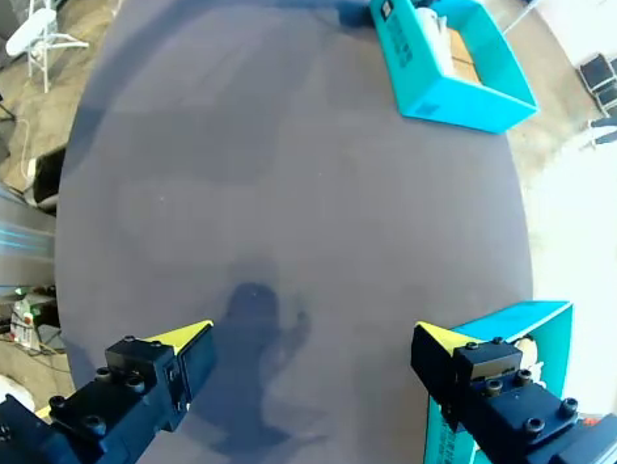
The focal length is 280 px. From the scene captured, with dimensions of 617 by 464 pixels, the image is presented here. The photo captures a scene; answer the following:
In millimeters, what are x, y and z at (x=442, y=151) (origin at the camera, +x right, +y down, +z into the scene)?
(263, -158, 481)

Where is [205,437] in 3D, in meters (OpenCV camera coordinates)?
(-0.171, 0.335, 0.335)

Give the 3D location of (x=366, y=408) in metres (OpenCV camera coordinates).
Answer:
(0.095, 0.297, 0.389)

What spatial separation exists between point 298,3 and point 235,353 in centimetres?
72.3

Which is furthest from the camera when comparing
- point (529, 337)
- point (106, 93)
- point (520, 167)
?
point (520, 167)

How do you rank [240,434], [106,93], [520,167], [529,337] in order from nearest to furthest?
[240,434] → [106,93] → [529,337] → [520,167]

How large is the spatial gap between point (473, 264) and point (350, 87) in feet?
1.352

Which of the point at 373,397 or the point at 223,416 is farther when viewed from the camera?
the point at 373,397

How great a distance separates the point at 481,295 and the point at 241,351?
1.475 feet

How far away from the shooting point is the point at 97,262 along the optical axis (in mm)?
343

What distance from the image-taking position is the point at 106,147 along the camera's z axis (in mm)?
368

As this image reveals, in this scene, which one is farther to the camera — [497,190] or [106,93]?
[497,190]

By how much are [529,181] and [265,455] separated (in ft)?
7.999

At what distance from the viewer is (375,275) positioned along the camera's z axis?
0.422m

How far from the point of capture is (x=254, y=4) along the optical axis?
1.508 feet

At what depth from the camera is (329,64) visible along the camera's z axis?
464 millimetres

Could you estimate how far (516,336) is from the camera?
30.4 cm

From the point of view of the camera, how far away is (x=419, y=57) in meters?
0.377

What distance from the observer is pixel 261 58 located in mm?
440

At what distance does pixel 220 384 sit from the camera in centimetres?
35.6

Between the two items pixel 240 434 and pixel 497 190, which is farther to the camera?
pixel 497 190

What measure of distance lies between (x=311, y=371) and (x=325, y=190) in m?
0.282

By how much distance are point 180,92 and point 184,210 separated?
0.218 metres
